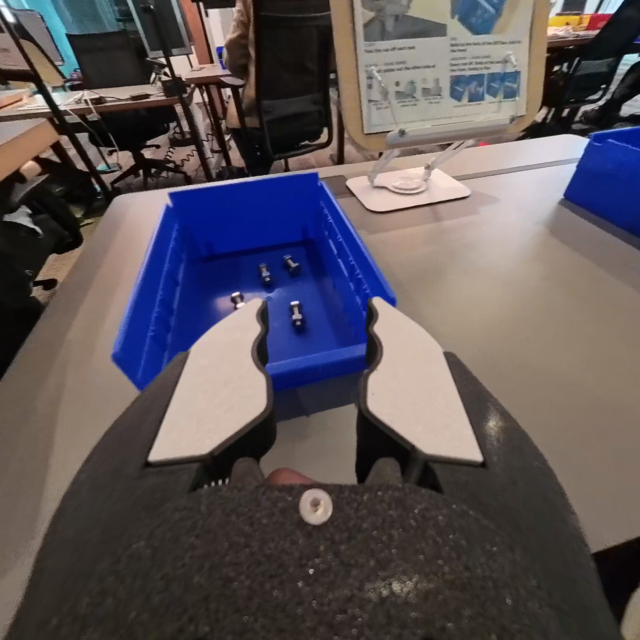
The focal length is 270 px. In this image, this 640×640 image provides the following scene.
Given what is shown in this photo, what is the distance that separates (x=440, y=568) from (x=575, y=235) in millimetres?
583

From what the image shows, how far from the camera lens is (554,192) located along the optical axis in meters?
0.54

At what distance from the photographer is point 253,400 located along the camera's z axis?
0.07 metres

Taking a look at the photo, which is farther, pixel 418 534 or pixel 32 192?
pixel 32 192

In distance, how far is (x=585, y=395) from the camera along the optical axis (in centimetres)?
25.9

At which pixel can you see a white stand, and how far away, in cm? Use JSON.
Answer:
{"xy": [408, 190], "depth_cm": 55.3}

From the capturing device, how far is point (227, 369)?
84 millimetres

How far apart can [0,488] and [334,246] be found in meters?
0.40

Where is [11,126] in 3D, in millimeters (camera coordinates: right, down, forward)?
(-548, -343, 477)

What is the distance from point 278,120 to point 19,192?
49.37 inches

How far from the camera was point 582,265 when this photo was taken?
38.5 centimetres

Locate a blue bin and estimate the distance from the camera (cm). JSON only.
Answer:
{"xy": [311, 367], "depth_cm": 23.3}

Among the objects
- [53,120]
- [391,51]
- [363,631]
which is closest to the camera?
[363,631]

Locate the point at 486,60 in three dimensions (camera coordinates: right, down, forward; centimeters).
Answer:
(25.2, -39.3, 40.7)

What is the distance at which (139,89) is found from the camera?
2.00 meters

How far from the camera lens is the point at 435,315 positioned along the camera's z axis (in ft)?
1.10

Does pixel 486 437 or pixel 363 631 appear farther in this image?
pixel 486 437

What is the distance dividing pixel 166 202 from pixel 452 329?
0.62m

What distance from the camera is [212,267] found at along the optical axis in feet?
1.36
